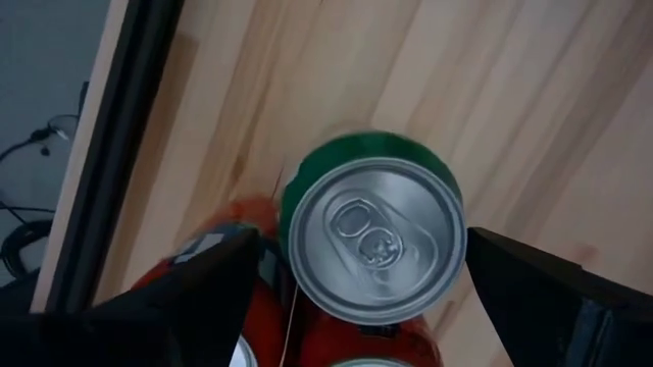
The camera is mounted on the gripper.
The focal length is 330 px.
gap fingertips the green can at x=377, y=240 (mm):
11
